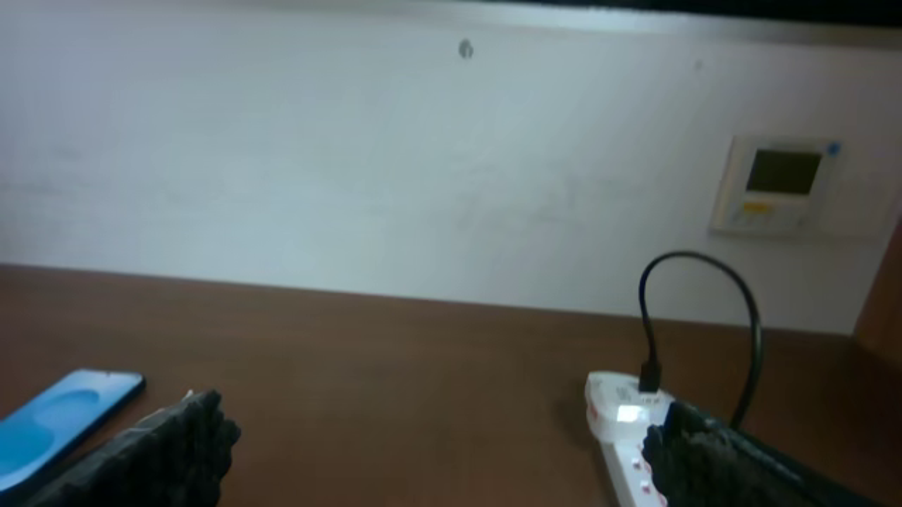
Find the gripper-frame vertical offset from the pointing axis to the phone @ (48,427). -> Move the gripper 21.3 cm down.
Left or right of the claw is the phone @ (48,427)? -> That's left.
